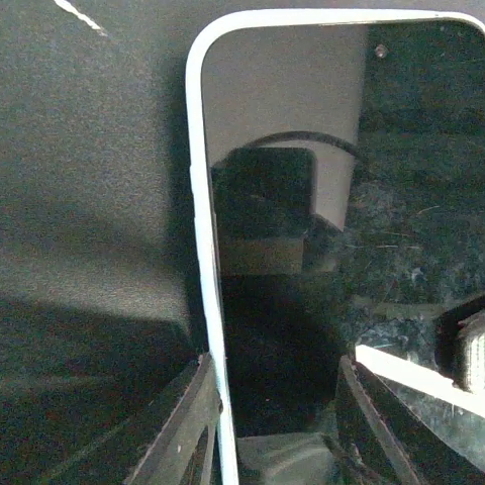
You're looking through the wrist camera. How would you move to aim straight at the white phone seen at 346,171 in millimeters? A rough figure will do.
right 17 / up 45
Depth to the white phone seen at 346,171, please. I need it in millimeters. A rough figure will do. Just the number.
99
